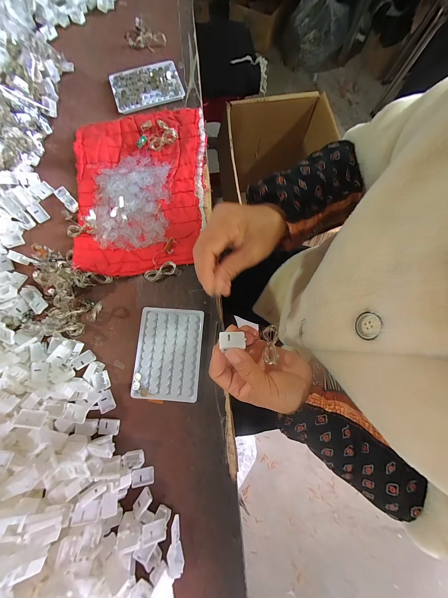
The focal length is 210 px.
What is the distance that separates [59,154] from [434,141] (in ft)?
1.788

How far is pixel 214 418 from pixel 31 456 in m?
0.212

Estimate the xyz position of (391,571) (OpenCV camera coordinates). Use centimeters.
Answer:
(66.0, 107.3, 83.5)

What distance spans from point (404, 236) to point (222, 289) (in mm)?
160

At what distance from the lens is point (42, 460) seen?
0.236 meters

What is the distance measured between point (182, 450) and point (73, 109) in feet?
2.082

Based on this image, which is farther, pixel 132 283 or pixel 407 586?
pixel 407 586

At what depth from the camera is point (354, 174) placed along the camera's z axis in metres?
0.269

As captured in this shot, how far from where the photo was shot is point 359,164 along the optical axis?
27.4cm

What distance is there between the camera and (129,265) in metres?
0.338

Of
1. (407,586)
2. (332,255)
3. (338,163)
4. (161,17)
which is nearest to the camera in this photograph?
(332,255)

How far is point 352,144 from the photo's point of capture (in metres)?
0.283

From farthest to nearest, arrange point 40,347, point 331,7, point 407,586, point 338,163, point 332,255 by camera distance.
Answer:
point 331,7
point 407,586
point 40,347
point 338,163
point 332,255

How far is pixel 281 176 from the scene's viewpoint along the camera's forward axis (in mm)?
237

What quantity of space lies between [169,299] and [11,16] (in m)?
0.673

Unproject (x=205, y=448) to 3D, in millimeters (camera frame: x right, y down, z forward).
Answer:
(-26, 207, 293)

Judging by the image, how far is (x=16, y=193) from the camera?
13.93 inches

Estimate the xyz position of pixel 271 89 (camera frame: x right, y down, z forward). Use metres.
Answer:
(0.321, -1.422, 1.444)

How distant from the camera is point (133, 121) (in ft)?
1.297

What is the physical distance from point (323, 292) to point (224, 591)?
0.386m

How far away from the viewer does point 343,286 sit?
0.207m

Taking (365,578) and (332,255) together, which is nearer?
(332,255)

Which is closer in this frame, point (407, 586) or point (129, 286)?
point (129, 286)
